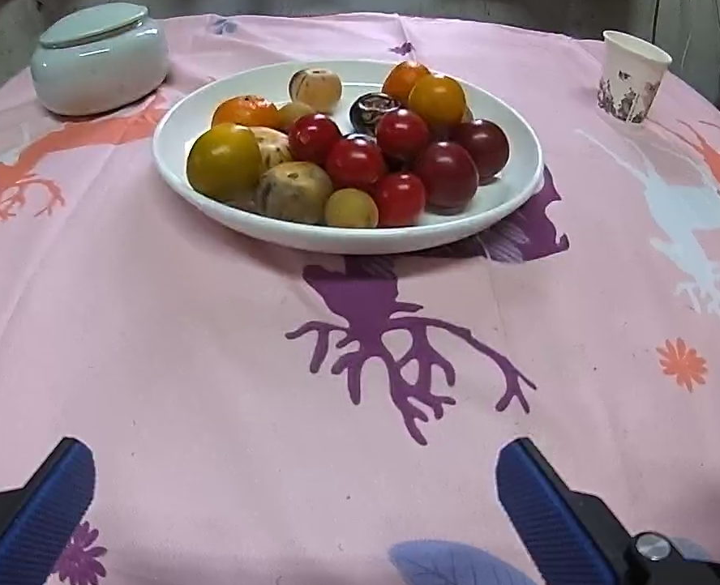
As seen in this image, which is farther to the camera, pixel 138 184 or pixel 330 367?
pixel 138 184

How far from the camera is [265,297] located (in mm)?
239

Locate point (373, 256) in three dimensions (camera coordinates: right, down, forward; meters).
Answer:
(0.007, -0.019, 0.265)

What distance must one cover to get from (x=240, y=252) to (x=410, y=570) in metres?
0.18

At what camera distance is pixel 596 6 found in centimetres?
95.5

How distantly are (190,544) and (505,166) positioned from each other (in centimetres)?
27.4

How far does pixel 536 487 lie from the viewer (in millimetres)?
94

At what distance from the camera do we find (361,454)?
0.611ft

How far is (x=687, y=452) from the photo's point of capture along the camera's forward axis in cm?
18.9

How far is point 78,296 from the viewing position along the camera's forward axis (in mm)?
228

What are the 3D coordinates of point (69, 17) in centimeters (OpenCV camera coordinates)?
(-26.3, -26.4, 35.7)

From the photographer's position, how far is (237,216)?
0.23 m

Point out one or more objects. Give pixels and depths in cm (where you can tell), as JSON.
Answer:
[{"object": "paper cup", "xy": [632, 78], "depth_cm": 38.1}, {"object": "white plate", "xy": [505, 194]}, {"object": "pale green lidded jar", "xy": [100, 61], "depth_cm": 35.3}]

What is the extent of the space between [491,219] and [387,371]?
0.10 meters

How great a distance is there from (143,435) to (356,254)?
5.11 inches

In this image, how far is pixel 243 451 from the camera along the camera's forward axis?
0.597ft

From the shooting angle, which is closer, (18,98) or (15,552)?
(15,552)

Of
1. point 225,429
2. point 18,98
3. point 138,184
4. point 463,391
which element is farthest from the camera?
point 18,98
